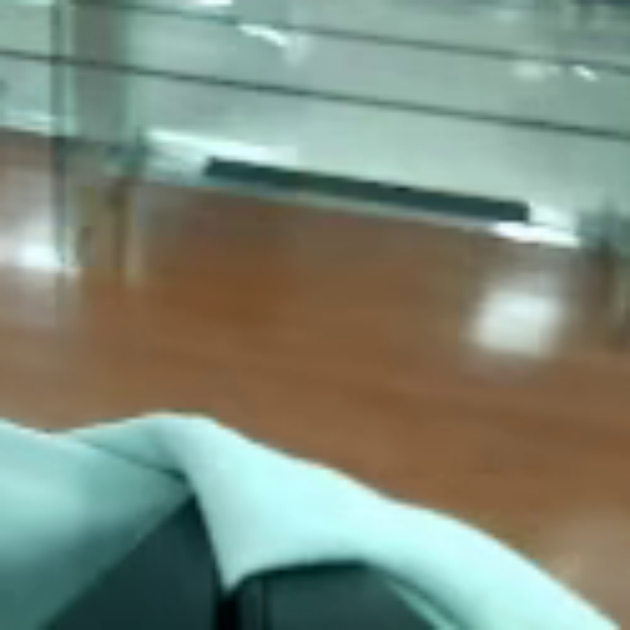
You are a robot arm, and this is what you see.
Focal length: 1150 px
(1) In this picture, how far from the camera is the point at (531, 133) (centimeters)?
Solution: 129.6 cm
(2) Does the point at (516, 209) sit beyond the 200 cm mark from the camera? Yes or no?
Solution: No
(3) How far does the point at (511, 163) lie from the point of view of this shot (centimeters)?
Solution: 132.1 cm
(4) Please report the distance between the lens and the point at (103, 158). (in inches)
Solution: 54.2 in
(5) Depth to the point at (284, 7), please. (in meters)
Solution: 1.262 m
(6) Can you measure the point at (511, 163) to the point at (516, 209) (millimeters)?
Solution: 56 mm
